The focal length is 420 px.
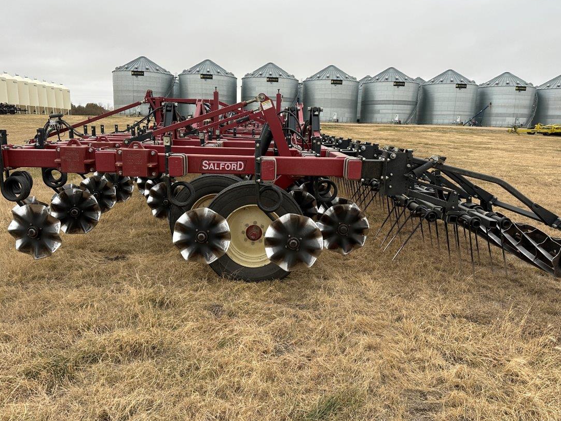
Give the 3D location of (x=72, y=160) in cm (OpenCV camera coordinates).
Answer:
(-179, -43, 359)

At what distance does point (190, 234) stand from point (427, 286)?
201 cm

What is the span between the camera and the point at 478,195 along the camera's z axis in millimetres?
4059

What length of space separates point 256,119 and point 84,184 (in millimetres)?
2734

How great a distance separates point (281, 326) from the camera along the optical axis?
107 inches

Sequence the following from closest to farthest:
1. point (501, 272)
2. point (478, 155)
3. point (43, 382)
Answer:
point (43, 382)
point (501, 272)
point (478, 155)

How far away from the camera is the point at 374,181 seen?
5.11 m

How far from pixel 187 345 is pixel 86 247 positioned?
7.42ft

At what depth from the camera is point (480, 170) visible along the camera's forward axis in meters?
11.8

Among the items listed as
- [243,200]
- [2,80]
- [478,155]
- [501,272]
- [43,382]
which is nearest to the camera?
[43,382]

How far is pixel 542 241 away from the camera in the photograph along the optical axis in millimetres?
3437

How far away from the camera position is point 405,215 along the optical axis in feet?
19.4

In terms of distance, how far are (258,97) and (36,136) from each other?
138 inches

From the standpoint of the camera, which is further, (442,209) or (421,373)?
(442,209)

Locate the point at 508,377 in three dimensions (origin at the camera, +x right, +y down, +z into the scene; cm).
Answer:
(125, 92, 227)

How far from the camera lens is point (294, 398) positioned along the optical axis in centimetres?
202

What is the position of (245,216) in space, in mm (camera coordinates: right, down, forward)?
(-292, 53, 3499)

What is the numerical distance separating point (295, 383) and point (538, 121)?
1894 inches

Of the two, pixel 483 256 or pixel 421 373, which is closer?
pixel 421 373

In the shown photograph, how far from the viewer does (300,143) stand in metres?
7.87

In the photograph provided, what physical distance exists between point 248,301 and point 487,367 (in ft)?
5.18

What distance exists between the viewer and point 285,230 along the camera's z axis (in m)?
3.15
